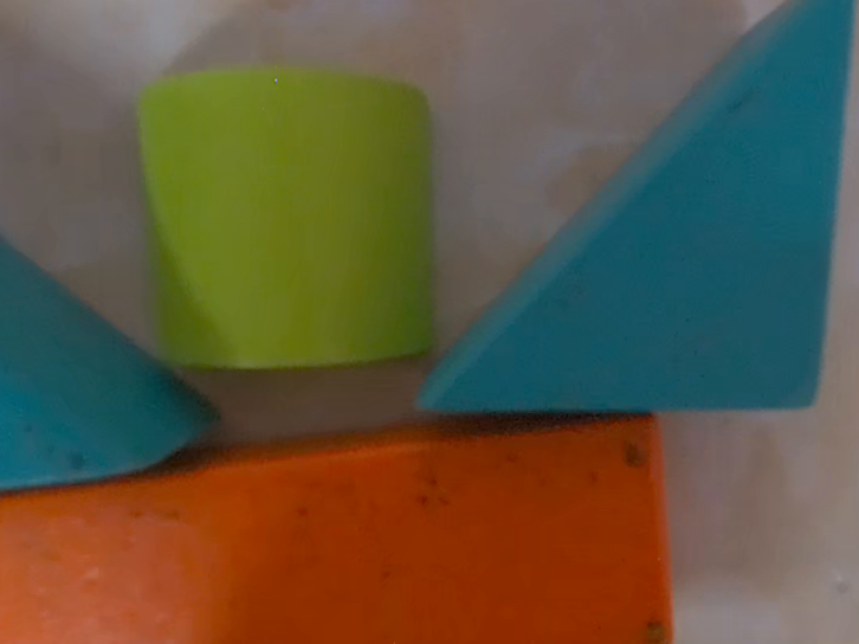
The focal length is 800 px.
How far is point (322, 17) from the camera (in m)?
0.102
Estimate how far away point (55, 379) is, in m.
0.085
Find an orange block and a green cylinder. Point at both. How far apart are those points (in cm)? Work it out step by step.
Orange block: at (299, 575), depth ~ 9.9 cm
Green cylinder: at (284, 216), depth ~ 8.9 cm
Gap across the image ~ 3.9 cm
Depth gap = 9.9 - 8.9 = 1.0 cm
Total distance = sqrt(gap across the image**2 + depth gap**2) = sqrt(3.9**2 + 1.0**2) = 4.0 cm
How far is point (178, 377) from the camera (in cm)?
10.8
